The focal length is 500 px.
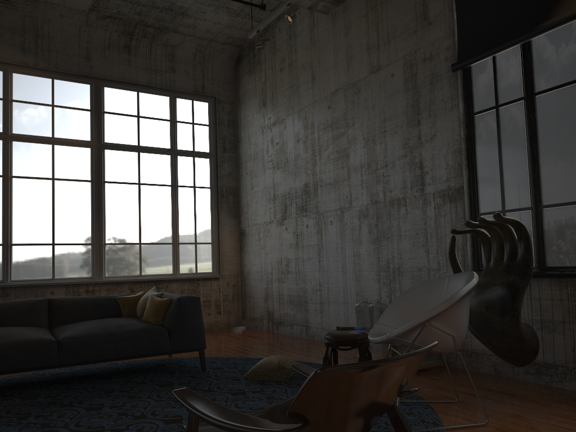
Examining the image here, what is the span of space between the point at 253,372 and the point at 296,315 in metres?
2.94

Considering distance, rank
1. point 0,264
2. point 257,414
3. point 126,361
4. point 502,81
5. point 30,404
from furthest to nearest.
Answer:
point 0,264 → point 126,361 → point 502,81 → point 30,404 → point 257,414

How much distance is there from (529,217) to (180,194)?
19.9 ft

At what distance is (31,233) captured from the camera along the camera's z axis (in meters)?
7.69

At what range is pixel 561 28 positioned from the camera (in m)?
4.37

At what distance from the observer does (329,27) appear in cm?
708

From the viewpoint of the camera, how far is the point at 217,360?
6.02 m

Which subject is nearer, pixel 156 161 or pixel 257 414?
pixel 257 414

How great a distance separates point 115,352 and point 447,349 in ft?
10.4

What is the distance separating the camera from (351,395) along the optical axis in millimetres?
1788

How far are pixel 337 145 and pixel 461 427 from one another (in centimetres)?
441

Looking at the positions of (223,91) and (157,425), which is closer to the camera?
(157,425)

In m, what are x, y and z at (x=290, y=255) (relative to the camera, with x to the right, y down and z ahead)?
(0.04, 0.37, 7.93)

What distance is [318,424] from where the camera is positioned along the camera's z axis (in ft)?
5.89

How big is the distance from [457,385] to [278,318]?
414 centimetres

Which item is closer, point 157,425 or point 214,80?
point 157,425

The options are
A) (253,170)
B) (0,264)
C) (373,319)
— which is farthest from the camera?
(253,170)

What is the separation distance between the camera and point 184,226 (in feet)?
29.5

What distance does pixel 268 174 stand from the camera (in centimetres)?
856

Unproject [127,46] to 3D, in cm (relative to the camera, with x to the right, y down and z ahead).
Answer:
(-276, -320, 860)

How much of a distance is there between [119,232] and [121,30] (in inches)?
134

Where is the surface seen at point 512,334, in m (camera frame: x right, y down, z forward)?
(1.79, 0.82, 3.98)

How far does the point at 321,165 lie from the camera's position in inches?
285
